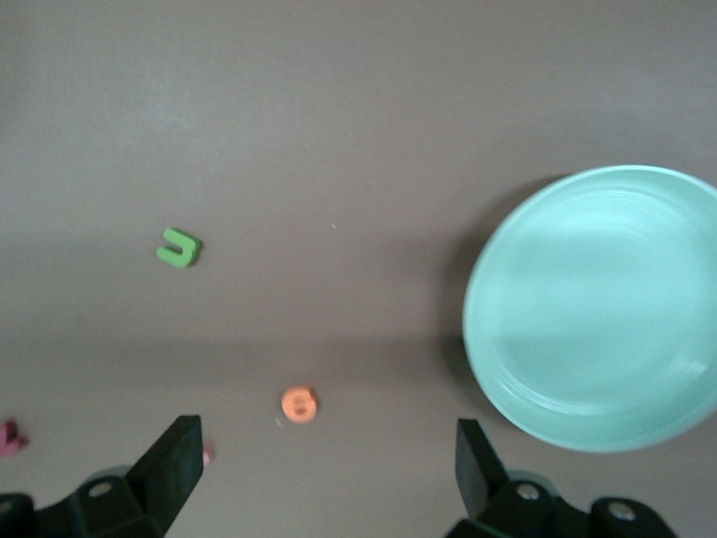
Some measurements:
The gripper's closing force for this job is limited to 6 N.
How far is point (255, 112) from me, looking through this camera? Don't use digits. Eleven inches.
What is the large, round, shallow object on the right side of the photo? A plate.
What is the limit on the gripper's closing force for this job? The closing force is limited to 6 N.
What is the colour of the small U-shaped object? The small U-shaped object is green.
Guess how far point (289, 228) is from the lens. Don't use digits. Twelve inches.
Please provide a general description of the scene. A smooth grey surface holds a large pale turquoise plate on the right and a few small, colourful objects, including a green U-shaped piece and an orange round piece. Two black gripper fingers extend into view along the bottom edge.
